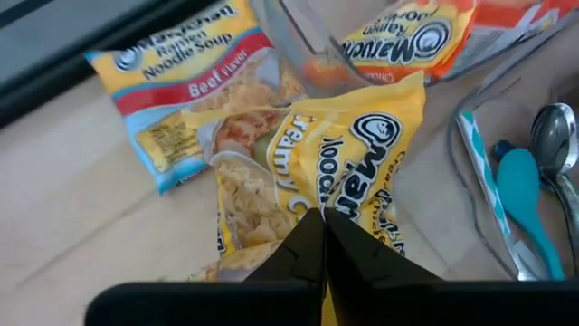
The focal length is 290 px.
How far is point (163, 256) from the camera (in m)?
0.216
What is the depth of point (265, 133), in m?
0.122
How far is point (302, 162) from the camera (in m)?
0.109
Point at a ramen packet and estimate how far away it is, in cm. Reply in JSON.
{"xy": [205, 66], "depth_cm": 21.4}
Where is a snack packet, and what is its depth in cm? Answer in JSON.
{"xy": [304, 155], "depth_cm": 11.1}
